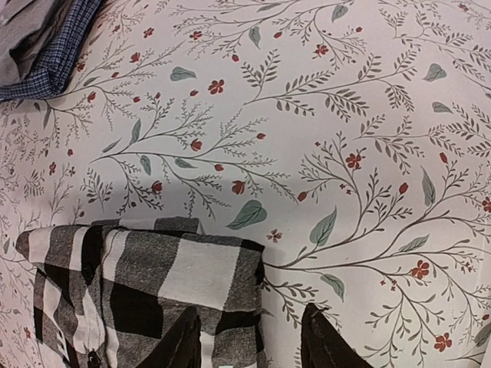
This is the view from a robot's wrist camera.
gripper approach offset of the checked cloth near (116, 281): 4.5 cm.
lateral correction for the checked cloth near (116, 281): Left.
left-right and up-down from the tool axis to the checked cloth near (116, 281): 8.6 cm to the left / 3.5 cm down.
